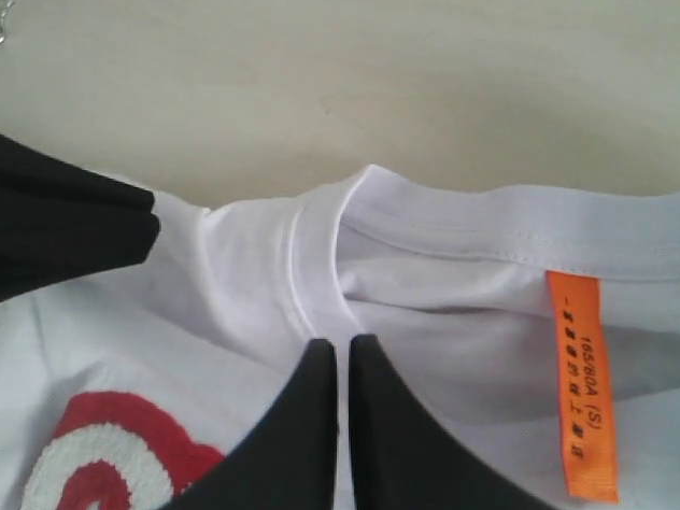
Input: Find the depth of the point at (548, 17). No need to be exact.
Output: about 19 cm
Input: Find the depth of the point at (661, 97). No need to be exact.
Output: about 17 cm
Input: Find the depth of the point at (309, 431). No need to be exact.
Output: about 8 cm
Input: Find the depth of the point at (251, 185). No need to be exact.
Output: about 21 cm
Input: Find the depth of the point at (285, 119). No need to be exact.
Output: about 22 cm
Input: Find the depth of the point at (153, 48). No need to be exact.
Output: about 25 cm
